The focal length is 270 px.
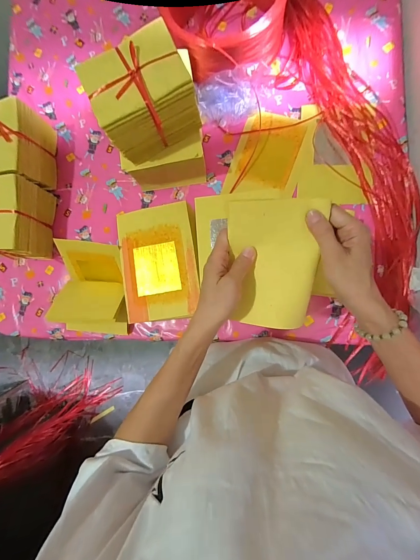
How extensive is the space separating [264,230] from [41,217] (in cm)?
55.5

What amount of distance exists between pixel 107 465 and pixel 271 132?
0.687 metres

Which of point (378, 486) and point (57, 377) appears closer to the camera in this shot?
point (378, 486)

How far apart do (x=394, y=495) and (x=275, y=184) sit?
571 mm

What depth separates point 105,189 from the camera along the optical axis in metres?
0.674

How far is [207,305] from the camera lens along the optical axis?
31.8cm

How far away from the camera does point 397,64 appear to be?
60.9cm

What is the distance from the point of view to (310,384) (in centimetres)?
30.8

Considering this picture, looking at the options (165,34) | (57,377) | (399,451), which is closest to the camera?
(399,451)

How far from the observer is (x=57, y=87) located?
0.710 m

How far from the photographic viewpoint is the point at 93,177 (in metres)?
0.684

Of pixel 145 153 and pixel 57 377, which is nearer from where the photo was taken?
pixel 145 153

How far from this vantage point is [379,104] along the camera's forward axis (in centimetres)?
60.0

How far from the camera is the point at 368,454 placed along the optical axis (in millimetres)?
210

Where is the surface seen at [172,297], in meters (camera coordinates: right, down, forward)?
(-0.077, 0.035, 0.549)

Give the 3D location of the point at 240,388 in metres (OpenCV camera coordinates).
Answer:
(0.038, 0.135, 0.337)

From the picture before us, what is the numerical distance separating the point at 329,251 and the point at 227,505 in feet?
0.815

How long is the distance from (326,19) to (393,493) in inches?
34.39

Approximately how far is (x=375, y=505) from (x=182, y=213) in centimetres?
50.2

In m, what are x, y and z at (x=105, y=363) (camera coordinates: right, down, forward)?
(-0.541, 0.430, 1.394)

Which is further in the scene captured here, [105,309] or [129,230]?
[105,309]

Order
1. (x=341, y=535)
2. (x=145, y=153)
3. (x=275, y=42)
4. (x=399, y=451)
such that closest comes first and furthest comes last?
(x=341, y=535) → (x=399, y=451) → (x=145, y=153) → (x=275, y=42)

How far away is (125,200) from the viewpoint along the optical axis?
668 mm
